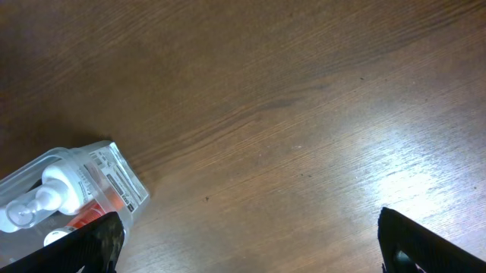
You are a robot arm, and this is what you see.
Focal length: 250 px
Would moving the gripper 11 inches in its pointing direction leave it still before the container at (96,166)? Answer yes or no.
No.

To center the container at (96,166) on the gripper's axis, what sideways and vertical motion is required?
6.8 inches left, 3.3 inches down.

